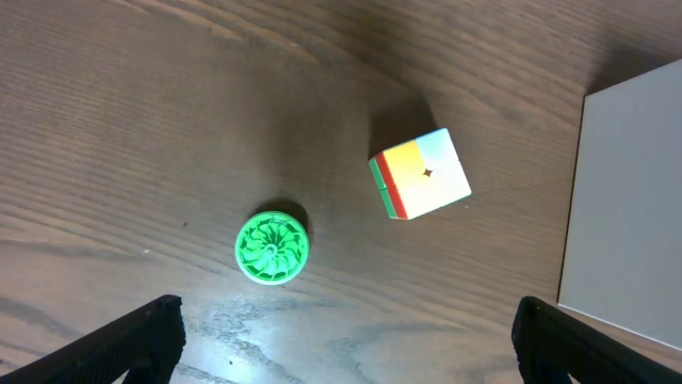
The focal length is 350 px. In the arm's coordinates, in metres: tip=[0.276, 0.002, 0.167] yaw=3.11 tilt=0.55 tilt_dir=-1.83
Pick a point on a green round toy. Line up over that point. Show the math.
Green round toy: at (271, 245)
Going straight down, the gripper lands at: (309, 253)
Error right in the picture: about -0.028 m
Error up in the picture: about 0.007 m
Picture right, in the arm's axes = (cos(yaw), sin(yaw)) = (cos(3.11), sin(3.11)) = (-1.000, 0.032)
Picture up, in the arm's axes = (-sin(yaw), cos(yaw)) = (-0.032, -1.000)
Move = error right * picture right + error up * picture up = -0.028 * (-1.000, 0.032) + 0.007 * (-0.032, -1.000) = (0.028, -0.008) m
New position = tip + move = (0.276, 0.002) + (0.028, -0.008) = (0.304, -0.006) m
Distance to move = sqrt(0.028^2 + (-0.008)^2) = 0.029 m
Lined up already (within 0.02 m)? 0.029 >= 0.02, so no
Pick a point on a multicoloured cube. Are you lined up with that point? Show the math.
Multicoloured cube: at (418, 172)
Going straight down, the gripper lands at: (309, 253)
Error right in the picture: about 0.069 m
Error up in the picture: about 0.058 m
Picture right, in the arm's axes = (cos(yaw), sin(yaw)) = (cos(3.11), sin(3.11)) = (-1.000, 0.032)
Picture up, in the arm's axes = (-sin(yaw), cos(yaw)) = (-0.032, -1.000)
Move = error right * picture right + error up * picture up = 0.069 * (-1.000, 0.032) + 0.058 * (-0.032, -1.000) = (-0.071, -0.056) m
New position = tip + move = (0.276, 0.002) + (-0.071, -0.056) = (0.205, -0.054) m
Distance to move = sqrt((-0.071)^2 + (-0.056)^2) = 0.090 m
Lined up (within 0.02 m)? 0.090 >= 0.02, so no
